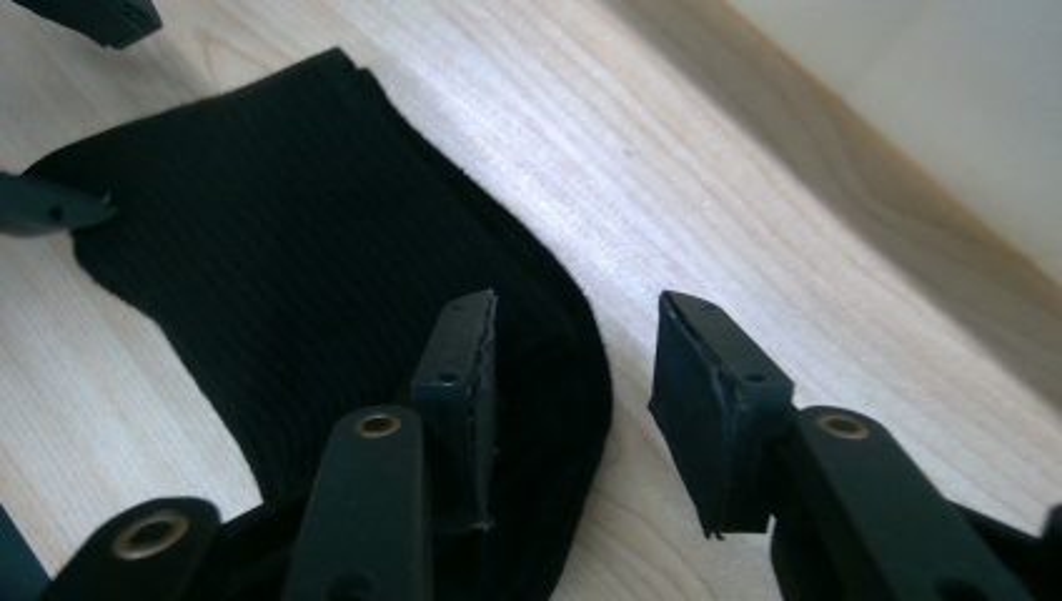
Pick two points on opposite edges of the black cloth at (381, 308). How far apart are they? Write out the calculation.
Actual size ≈ 8.4 cm
Edges: (231, 427), (505, 212)
Apparent size = √((505 − 231)² + (427 − 212)²) = 348 px
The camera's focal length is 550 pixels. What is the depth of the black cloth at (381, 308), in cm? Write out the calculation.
Depth = focal length × actual size ÷ apparent size = 550 × 8.4 ÷ 348 = 13.3 cm
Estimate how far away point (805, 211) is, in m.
0.139
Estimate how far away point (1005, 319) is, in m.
0.130
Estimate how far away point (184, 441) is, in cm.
14.6
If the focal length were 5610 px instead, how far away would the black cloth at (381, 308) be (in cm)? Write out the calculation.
Depth = focal length × actual size ÷ apparent size = 5610 × 8.4 ÷ 348 = 135.4 cm
